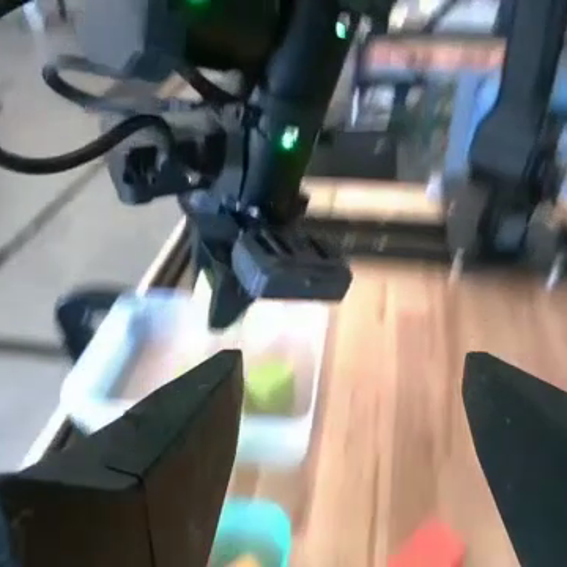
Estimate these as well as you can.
Aligning with the teal bin located at <254, 525>. Lateral correction? Vertical correction? Use a full sentence.

The planar move that aligns the end effector with the teal bin located at <254, 525> is 4.8 cm to the left and 18.6 cm down.

How far in front of the end effector tip, along its axis, is the teal bin located at <254, 525>? Use a full sentence.

The approach depth from the fingertips to the teal bin located at <254, 525> is about 14.5 cm.

